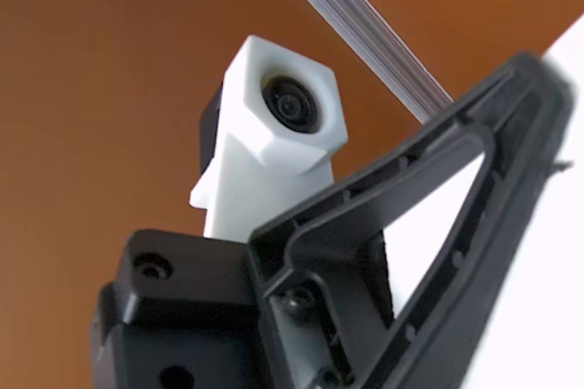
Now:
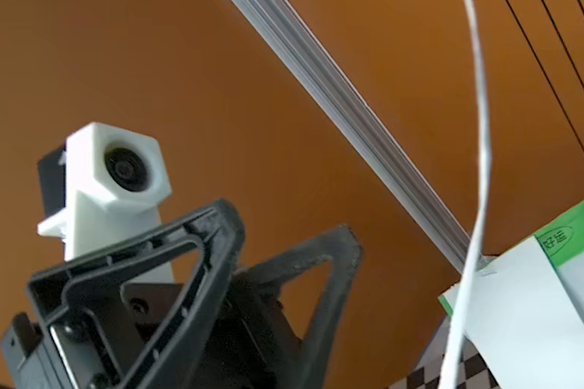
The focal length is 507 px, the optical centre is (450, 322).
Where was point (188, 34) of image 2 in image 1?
[248, 17]
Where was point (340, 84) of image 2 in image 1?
[399, 52]
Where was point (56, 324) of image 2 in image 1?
moved
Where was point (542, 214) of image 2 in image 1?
out of view
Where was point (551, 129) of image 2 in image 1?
out of view
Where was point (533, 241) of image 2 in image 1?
out of view
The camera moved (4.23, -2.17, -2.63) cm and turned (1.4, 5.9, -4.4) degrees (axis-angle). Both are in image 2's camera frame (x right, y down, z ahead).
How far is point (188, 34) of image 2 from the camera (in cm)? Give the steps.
Same point in image 1: (248, 17)
Lens distortion: small, but non-square pixels can throw off triangulation
Depth by eye: about 64.3 cm
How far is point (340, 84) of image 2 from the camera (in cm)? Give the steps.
Same point in image 1: (399, 52)
Lens distortion: small, but non-square pixels can throw off triangulation
Depth by eye: about 75.0 cm
